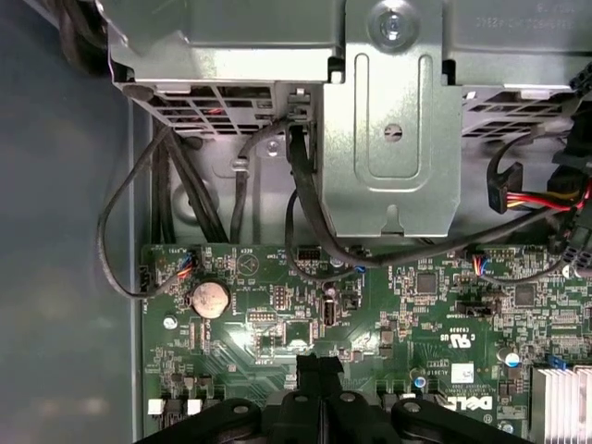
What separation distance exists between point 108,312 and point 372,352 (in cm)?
14.2

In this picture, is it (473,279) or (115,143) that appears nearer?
(115,143)

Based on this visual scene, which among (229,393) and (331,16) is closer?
(331,16)

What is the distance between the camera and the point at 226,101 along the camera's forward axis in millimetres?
149

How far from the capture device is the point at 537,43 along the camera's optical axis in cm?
12.6

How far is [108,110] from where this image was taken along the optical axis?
6.80 inches

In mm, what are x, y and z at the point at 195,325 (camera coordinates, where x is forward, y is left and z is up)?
(207, 57, -56)

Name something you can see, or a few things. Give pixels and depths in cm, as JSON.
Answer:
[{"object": "metal drive cage", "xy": [388, 121], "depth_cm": 12.4}]

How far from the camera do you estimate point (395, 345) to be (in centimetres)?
21.1

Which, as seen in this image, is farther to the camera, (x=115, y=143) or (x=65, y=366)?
(x=115, y=143)

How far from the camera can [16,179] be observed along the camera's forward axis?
11.3cm

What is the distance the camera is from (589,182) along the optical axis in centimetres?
13.1

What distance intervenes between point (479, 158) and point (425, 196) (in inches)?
4.86

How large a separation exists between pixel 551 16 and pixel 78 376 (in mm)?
224

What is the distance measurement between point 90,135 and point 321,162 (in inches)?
4.07

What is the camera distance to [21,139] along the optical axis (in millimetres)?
115

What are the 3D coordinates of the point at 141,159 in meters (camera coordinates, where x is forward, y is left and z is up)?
(0.183, 0.077, 0.034)

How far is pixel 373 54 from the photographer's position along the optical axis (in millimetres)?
124
